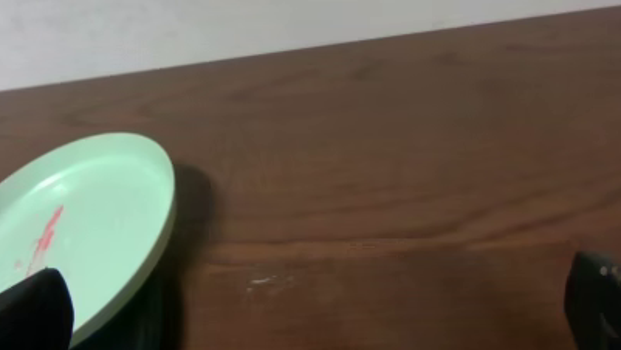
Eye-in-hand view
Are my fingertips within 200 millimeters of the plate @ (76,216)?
No
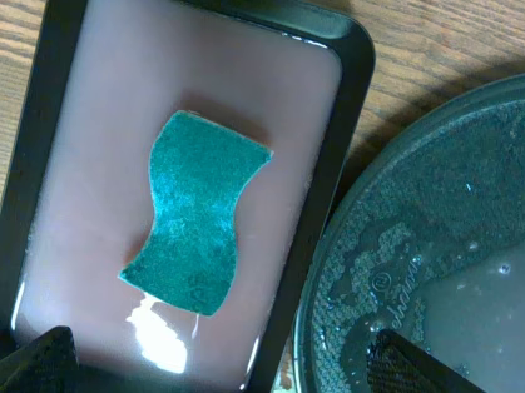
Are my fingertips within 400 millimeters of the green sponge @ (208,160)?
Yes
